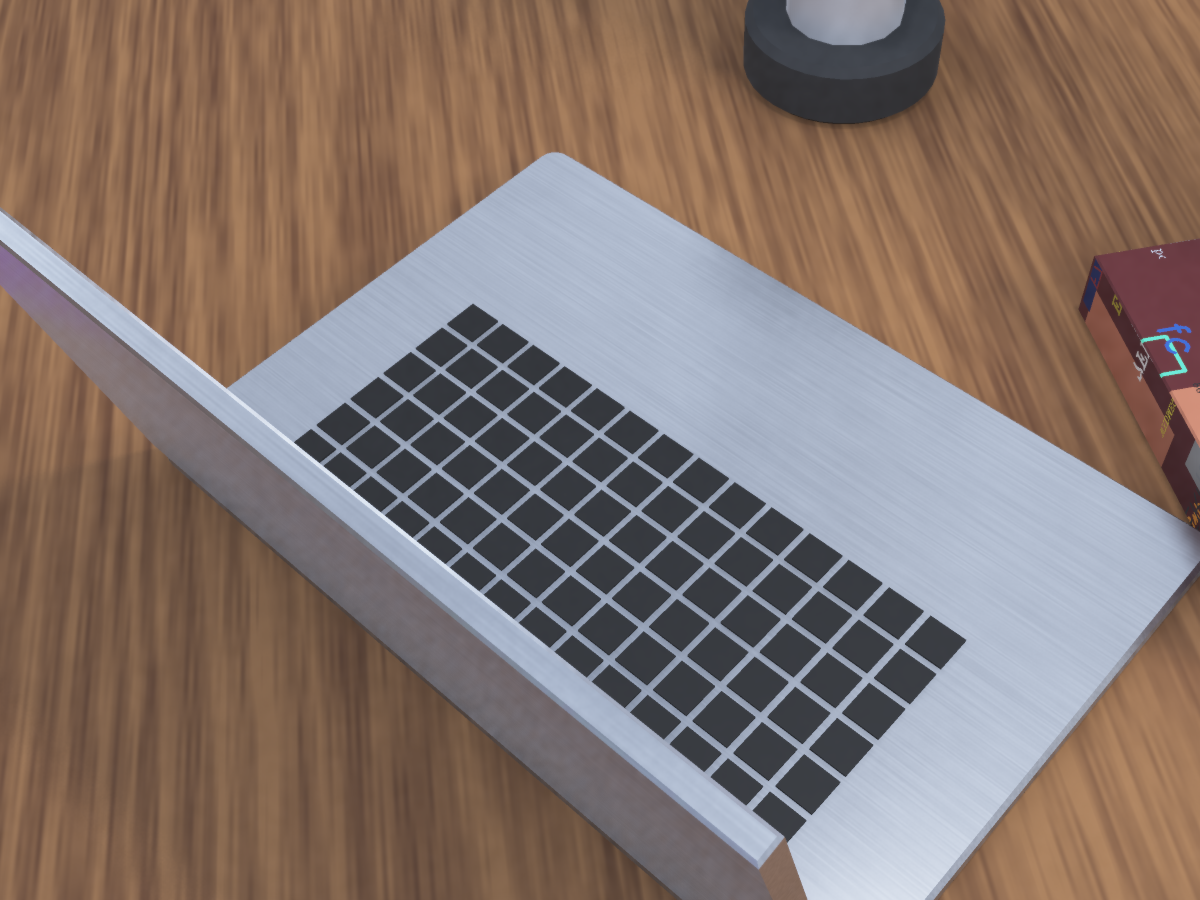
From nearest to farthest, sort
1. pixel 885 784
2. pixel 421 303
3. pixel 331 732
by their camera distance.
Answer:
pixel 885 784 < pixel 331 732 < pixel 421 303

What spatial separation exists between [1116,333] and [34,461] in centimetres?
46.4

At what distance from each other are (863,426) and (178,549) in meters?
0.285

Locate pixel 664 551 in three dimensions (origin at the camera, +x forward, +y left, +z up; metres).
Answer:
(0.585, -0.025, -0.040)

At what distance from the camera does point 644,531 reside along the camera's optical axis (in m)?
0.591

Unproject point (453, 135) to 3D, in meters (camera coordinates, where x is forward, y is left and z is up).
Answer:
(0.763, 0.074, 0.160)

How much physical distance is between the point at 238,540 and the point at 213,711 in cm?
7.8

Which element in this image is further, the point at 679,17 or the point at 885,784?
the point at 679,17

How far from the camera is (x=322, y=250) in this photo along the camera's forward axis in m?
0.716

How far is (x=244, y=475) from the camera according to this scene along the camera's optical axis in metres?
0.422

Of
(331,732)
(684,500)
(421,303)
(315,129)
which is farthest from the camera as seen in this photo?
(315,129)

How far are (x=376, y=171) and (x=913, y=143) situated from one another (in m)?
0.267

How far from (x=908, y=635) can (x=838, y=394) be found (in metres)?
0.119

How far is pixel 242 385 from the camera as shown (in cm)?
64.9

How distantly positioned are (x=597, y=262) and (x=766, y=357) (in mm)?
95

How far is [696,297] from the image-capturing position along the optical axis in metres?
0.669

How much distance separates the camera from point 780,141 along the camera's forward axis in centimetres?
74.9

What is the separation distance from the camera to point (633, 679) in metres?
0.552

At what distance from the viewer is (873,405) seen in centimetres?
62.6

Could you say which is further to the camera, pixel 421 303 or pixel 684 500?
pixel 421 303

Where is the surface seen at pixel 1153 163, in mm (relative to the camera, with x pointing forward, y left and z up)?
(726, -268, 139)

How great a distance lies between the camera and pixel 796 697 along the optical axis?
543mm

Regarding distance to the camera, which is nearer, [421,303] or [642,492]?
[642,492]
